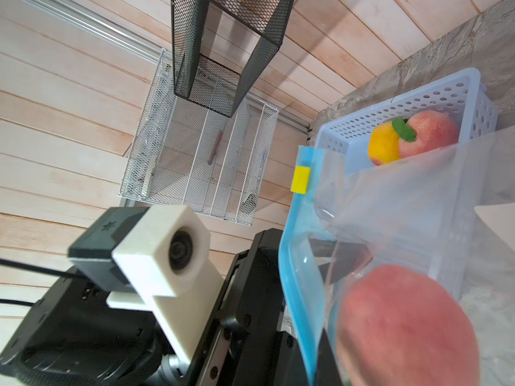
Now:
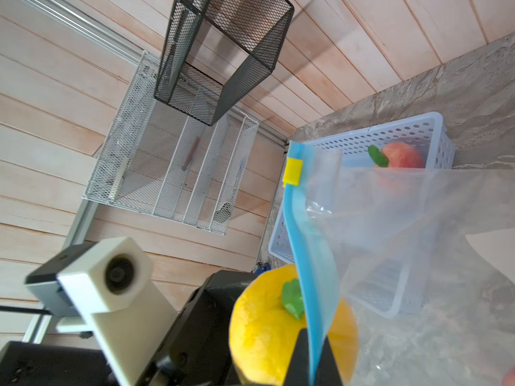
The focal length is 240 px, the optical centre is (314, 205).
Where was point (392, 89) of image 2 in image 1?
[420, 53]
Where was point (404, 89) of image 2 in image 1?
[434, 51]
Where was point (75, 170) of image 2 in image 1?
[113, 171]
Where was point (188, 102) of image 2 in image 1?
[207, 95]
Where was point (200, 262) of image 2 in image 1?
[231, 252]
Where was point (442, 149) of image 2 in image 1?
[481, 112]
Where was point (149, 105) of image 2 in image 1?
[172, 103]
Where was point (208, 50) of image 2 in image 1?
[223, 40]
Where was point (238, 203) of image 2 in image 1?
[264, 193]
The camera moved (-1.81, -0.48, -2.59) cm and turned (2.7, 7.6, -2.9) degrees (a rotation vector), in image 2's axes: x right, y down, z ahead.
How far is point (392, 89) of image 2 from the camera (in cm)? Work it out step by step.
Match in image 1: (420, 53)
Lens distortion: small, but non-square pixels can throw off triangulation
Depth ≈ 52.6 cm
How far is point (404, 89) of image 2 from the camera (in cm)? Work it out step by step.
Match in image 1: (434, 51)
Lens distortion: small, but non-square pixels can throw off triangulation
Depth ≈ 49.6 cm
